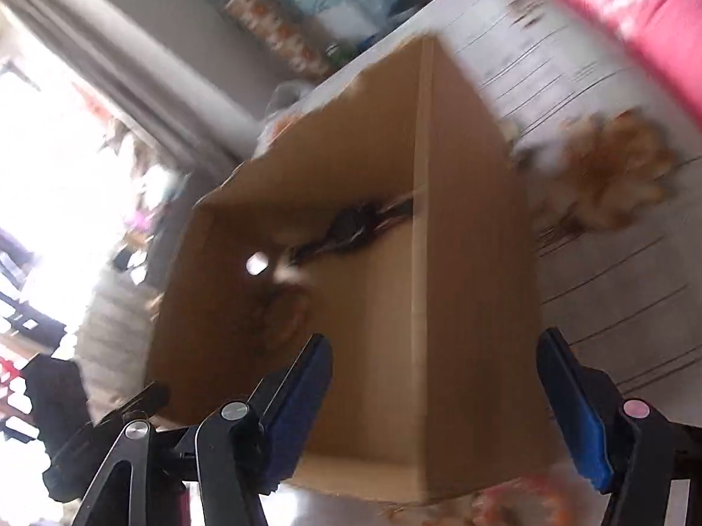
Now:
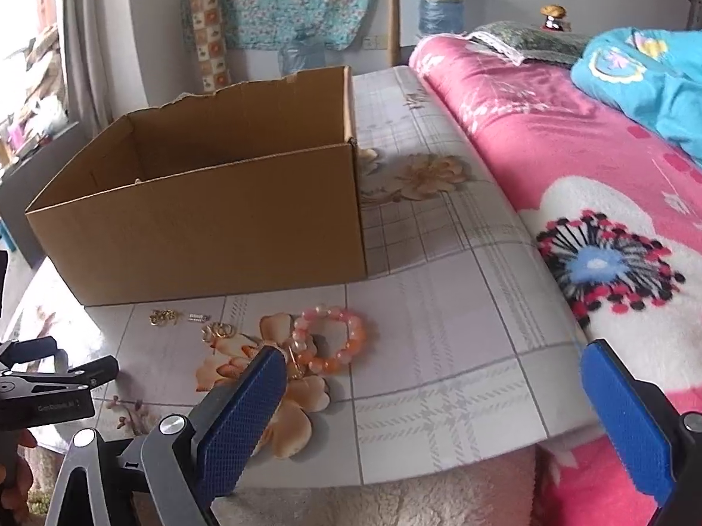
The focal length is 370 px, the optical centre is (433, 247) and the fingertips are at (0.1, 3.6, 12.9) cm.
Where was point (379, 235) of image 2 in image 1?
[565, 317]
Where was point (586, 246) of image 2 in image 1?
out of view
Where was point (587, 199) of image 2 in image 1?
out of view
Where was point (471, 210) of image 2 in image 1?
[701, 248]
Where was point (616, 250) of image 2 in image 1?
out of view
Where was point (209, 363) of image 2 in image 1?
out of view
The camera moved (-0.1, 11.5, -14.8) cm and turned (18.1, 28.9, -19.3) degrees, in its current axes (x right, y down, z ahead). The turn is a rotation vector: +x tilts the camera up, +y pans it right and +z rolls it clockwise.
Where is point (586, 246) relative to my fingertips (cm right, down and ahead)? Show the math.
Match in image 1: out of view, so can't triangulate
Depth ≈ 28.1 cm
Right of the camera ≈ 12.4 cm
Down from the camera ≈ -0.1 cm
From the fingertips = (right, down, depth) - fingertips = (12.4, -0.1, 28.1) - (0.1, 3.6, 12.9) = (12.3, -3.7, 15.2) cm
Between the fingers? no
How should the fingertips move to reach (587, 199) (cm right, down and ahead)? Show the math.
Match in image 1: out of view, so can't triangulate
Depth ≈ 31.8 cm
Right of the camera ≈ 14.2 cm
Down from the camera ≈ -4.5 cm
From the fingertips = (right, down, depth) - fingertips = (14.2, -4.5, 31.8) - (0.1, 3.6, 12.9) = (14.1, -8.1, 18.9) cm
Between the fingers? no
